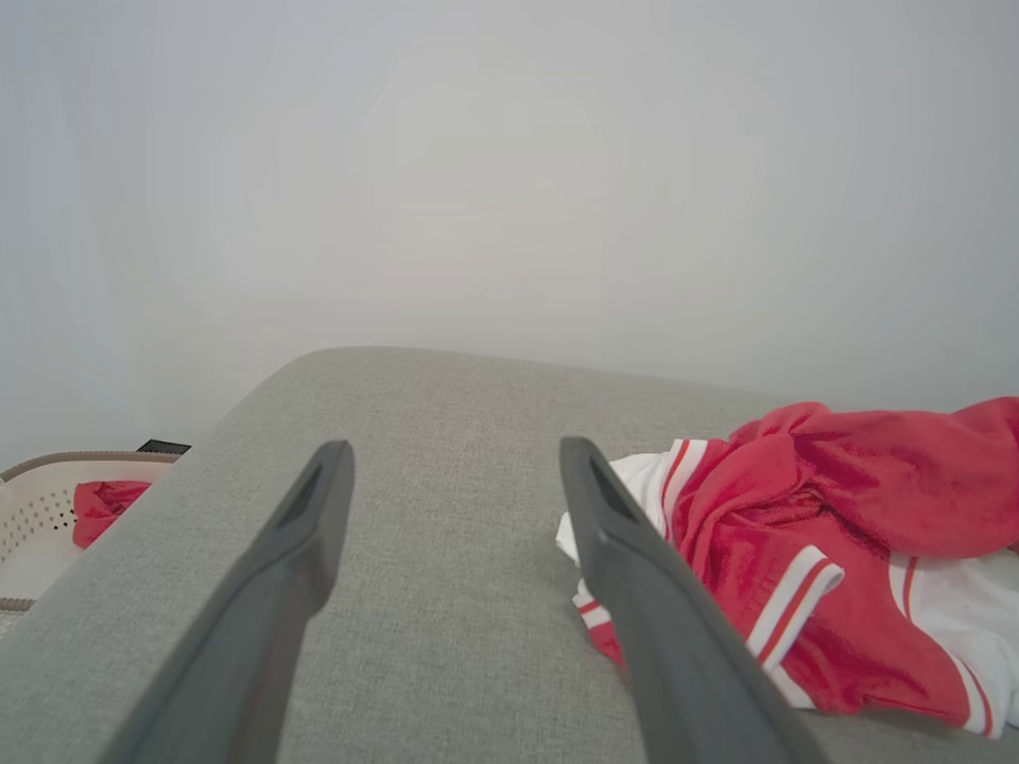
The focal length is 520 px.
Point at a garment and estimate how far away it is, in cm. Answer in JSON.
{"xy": [848, 530], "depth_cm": 26.9}
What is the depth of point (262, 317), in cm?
76.6
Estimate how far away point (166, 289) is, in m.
0.768
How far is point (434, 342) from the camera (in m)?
0.738
